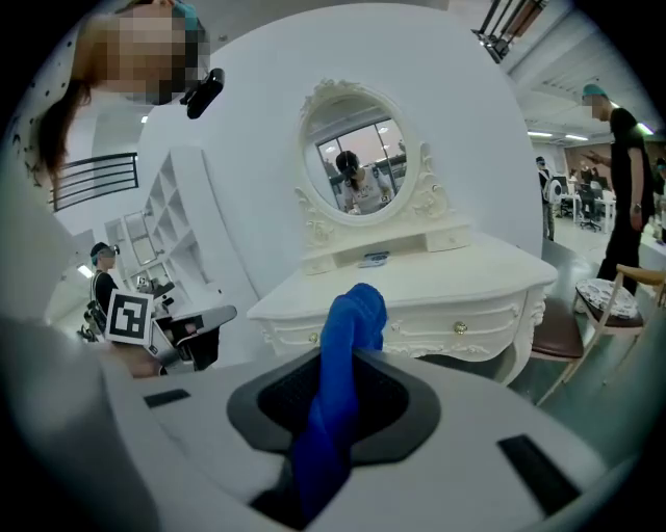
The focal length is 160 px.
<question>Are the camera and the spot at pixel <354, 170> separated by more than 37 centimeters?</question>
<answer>yes</answer>
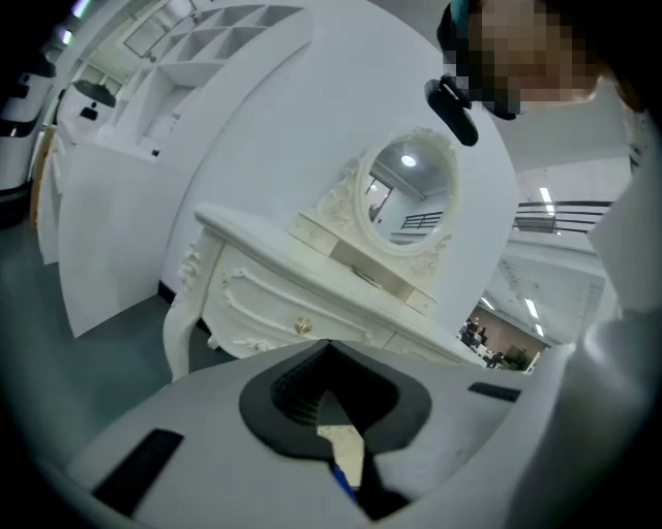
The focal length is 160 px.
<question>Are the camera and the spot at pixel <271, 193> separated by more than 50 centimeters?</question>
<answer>yes</answer>
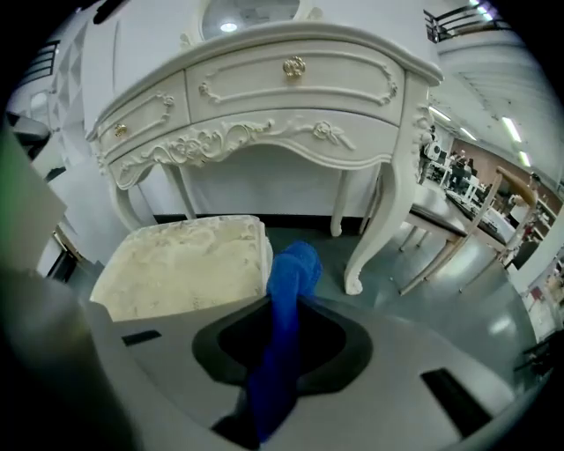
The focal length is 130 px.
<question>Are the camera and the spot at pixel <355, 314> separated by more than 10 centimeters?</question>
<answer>no</answer>
